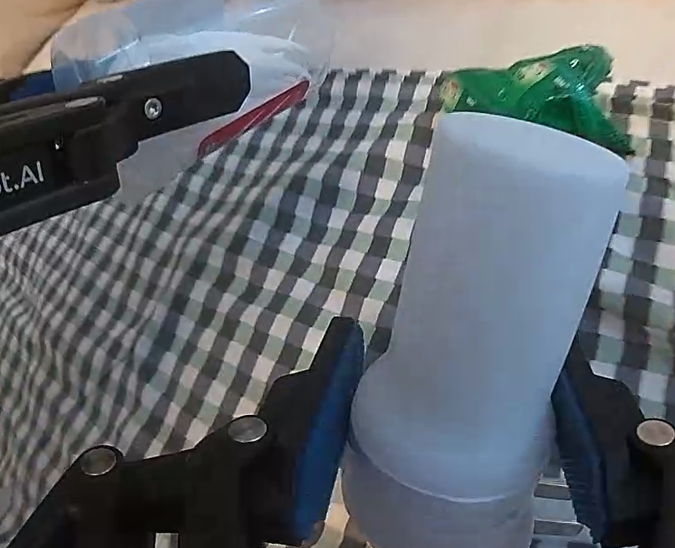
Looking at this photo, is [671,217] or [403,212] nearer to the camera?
[671,217]

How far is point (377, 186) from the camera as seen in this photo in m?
0.236

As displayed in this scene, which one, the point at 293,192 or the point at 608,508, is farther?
the point at 293,192

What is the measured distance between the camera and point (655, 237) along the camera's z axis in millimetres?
166

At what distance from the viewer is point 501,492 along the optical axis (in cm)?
8.4

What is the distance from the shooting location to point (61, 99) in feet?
0.270

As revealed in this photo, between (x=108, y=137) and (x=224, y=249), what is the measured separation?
0.169 meters

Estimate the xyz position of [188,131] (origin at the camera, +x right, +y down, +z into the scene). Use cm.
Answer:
(-4.2, -3.7, 13.6)

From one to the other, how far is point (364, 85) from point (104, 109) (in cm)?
20.3

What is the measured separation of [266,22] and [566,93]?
0.114m

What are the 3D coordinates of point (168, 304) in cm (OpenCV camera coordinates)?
(-8.9, 1.7, 26.1)

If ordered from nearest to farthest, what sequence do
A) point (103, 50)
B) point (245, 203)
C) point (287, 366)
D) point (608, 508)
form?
1. point (608, 508)
2. point (103, 50)
3. point (287, 366)
4. point (245, 203)

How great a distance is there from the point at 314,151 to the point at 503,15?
13.9cm

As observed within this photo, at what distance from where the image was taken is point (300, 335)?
218 millimetres

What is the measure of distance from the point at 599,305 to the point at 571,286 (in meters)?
0.099

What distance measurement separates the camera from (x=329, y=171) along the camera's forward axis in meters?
0.253

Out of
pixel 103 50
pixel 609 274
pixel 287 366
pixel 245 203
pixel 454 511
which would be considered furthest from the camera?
pixel 245 203

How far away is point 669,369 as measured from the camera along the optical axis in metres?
0.144

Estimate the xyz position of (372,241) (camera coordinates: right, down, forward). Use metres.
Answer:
(0.015, -0.014, 0.225)

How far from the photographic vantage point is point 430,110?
24.0 centimetres

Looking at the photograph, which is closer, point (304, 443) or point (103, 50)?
point (304, 443)

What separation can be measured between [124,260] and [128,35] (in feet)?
0.661

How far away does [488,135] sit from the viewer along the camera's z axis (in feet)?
0.257
